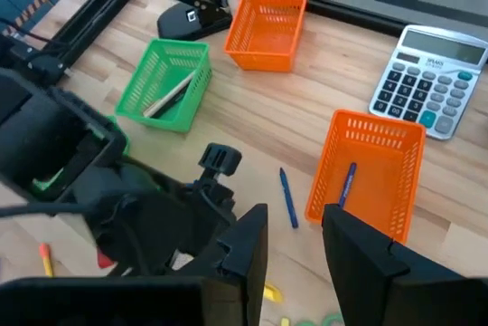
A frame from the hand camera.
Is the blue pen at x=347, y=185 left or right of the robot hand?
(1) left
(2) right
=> 2
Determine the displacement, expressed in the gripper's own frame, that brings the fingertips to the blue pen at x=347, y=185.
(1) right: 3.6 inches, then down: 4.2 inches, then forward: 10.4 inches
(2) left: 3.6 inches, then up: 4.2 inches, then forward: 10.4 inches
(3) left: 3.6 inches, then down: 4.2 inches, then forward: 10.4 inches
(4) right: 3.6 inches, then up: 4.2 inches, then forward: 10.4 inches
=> 1
